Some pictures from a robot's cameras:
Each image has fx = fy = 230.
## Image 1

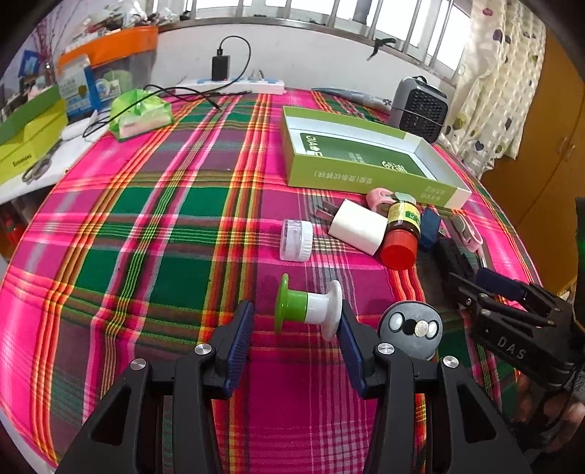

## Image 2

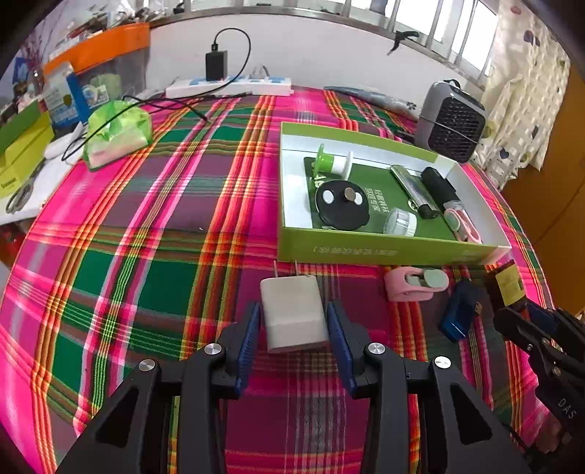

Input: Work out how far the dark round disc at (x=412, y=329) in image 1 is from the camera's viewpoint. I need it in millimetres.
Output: ~114 mm
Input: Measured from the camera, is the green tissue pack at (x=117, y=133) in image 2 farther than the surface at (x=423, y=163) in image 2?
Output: no
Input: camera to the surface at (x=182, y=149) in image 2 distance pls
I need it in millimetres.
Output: ~218 mm
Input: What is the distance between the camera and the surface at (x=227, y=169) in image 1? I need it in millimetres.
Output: ~207 mm
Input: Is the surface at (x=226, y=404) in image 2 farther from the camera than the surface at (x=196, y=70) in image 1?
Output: no
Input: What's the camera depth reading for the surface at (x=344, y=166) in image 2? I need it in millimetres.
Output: ~185 mm
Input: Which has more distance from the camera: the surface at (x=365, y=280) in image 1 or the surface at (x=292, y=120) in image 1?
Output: the surface at (x=292, y=120) in image 1
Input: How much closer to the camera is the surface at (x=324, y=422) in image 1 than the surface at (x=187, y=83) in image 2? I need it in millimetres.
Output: 234 mm
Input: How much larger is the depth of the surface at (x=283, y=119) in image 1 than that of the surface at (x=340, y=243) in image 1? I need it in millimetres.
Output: ~70 mm
